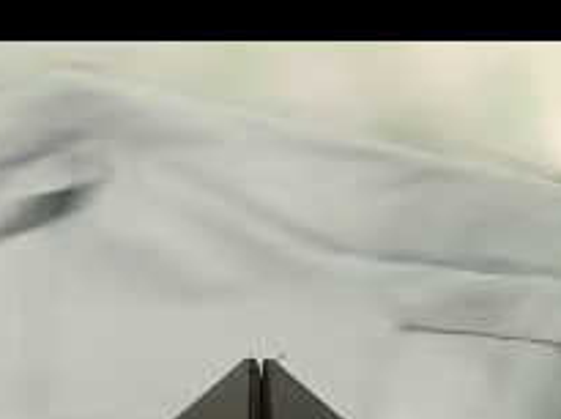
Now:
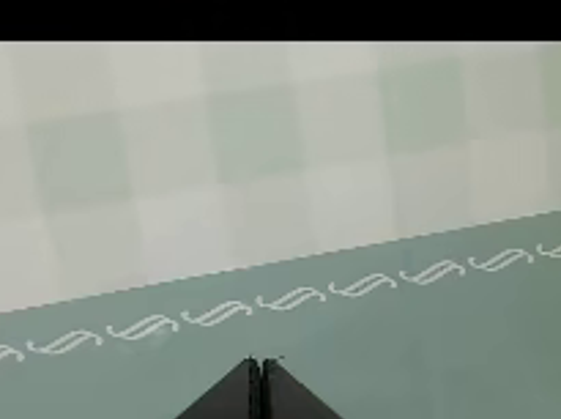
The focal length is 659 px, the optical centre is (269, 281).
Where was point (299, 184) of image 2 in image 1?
out of view
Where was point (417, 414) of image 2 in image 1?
out of view
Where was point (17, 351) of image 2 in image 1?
out of view
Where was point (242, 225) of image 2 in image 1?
out of view
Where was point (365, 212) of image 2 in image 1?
out of view
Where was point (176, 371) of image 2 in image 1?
out of view
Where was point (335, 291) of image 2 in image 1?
out of view
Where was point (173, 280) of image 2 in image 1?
out of view
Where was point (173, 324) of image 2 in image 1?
out of view
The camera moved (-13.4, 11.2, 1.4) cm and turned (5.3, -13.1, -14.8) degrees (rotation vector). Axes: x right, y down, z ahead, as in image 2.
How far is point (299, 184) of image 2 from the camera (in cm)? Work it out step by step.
Match in image 1: out of view, so can't triangulate
Depth ≈ 30.4 cm
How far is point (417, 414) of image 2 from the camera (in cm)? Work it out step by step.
Match in image 1: out of view, so can't triangulate
Depth ≈ 32.5 cm
